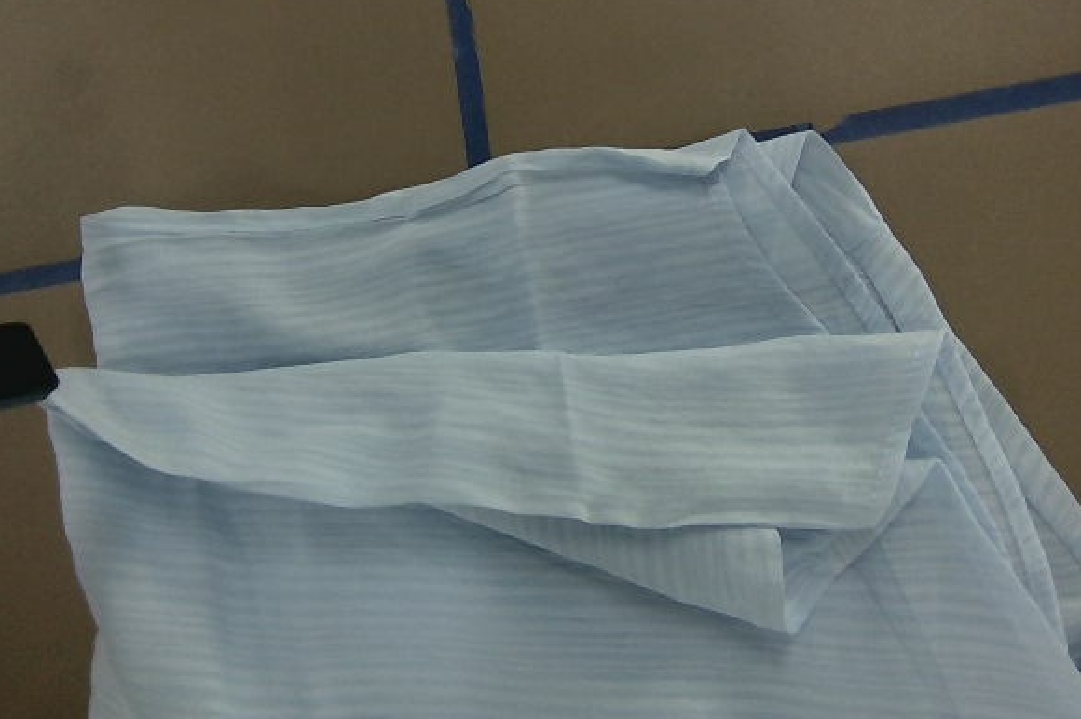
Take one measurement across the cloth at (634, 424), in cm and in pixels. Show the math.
Actual size ~ 34.3 cm
Edges: (51, 424), (1020, 424)
Apparent size = 1020 - 51 = 969 px
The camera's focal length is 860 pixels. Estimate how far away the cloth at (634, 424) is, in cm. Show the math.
Distance = focal length * actual size / apparent size = 860 * 34.3 / 969 = 30.4 cm
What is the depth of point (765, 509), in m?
0.28
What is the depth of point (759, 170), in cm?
31.2
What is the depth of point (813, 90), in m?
0.31
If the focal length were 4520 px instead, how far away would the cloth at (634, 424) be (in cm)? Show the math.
Distance = focal length * actual size / apparent size = 4520 * 34.3 / 969 = 160.0 cm
